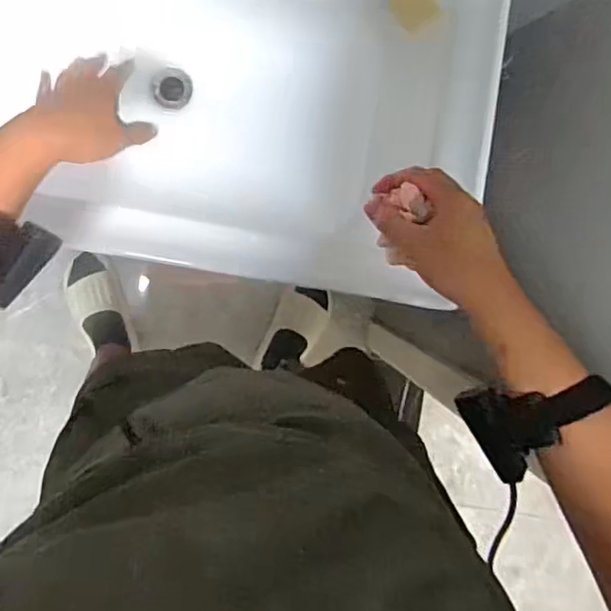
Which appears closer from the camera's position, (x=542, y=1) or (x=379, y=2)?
(x=379, y=2)

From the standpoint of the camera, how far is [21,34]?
0.700m

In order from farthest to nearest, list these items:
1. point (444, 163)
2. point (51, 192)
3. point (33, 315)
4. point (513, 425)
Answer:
point (33, 315) → point (444, 163) → point (51, 192) → point (513, 425)

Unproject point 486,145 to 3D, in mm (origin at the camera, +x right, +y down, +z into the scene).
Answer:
(216, -199, 720)

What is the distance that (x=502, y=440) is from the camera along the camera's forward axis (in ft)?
1.651

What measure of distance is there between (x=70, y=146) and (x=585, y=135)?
30.64 inches

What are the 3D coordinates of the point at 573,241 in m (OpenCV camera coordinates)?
(0.395, -0.107, 0.934)

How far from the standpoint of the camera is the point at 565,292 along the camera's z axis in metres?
0.940

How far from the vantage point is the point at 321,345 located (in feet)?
4.879

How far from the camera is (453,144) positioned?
0.737 metres

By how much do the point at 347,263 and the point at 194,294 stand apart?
748 mm

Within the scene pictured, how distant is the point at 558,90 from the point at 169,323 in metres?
0.967

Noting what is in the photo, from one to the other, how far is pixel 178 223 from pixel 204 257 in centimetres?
5.6

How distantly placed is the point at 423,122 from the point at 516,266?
0.362 m

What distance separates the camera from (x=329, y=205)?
77.0 cm

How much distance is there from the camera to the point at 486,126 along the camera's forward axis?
719mm

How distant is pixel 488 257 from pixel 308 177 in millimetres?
335

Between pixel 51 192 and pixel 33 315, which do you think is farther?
pixel 33 315

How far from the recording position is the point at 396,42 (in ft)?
2.344

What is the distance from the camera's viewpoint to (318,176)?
0.767 m

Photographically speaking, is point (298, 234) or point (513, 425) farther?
point (298, 234)

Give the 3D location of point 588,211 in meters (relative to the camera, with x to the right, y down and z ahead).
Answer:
(0.411, -0.148, 0.913)

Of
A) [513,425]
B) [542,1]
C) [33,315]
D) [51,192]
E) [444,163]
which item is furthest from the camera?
[33,315]
